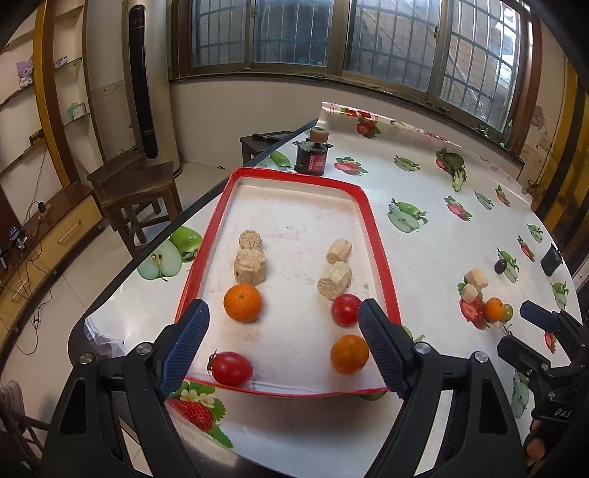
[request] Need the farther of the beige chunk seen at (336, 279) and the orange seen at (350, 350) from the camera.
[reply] the beige chunk
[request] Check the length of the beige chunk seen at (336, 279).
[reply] 41 millimetres
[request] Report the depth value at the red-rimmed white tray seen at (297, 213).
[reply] 320 millimetres
